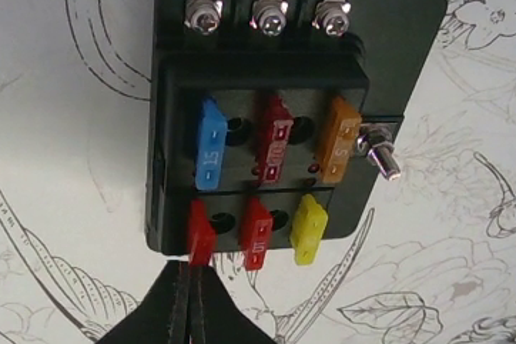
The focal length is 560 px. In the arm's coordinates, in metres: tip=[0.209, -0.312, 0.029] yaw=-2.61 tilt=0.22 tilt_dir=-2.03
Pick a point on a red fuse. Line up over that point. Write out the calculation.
Red fuse: at (257, 221)
Spot straight below the gripper: (165, 237)
Gap right in the image ≈ 0.023 m
Gap up in the image ≈ 0.017 m
Image right, in the arm's axes = (cos(yaw), sin(yaw)) = (cos(-2.61), sin(-2.61)) = (-0.862, -0.507)
Image up, in the arm's axes = (-sin(yaw), cos(yaw)) = (0.507, -0.862)
Move = gap right * image right + gap up * image up = 0.023 * (-0.862, -0.507) + 0.017 * (0.507, -0.862) = (-0.011, -0.026) m
Goal = tip + move = (0.209, -0.312) + (-0.011, -0.026) = (0.198, -0.338) m
Distance to move = sqrt((-0.011)^2 + (-0.026)^2) = 0.028 m
Lined up already (within 0.02 m)? 0.028 >= 0.02, so no
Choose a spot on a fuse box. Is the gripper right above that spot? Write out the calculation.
Fuse box: at (285, 79)
Spot straight below the gripper: (165, 237)
Gap right in the image ≈ 0.027 m
Gap up in the image ≈ 0.052 m
Image right, in the arm's axes = (cos(yaw), sin(yaw)) = (cos(-2.61), sin(-2.61)) = (-0.862, -0.507)
Image up, in the arm's axes = (-sin(yaw), cos(yaw)) = (0.507, -0.862)
Move = gap right * image right + gap up * image up = 0.027 * (-0.862, -0.507) + 0.052 * (0.507, -0.862) = (0.003, -0.059) m
Goal = tip + move = (0.209, -0.312) + (0.003, -0.059) = (0.212, -0.371) m
Distance to move = sqrt(0.003^2 + (-0.059)^2) = 0.059 m
Lined up (within 0.02 m)? 0.059 >= 0.02, so no
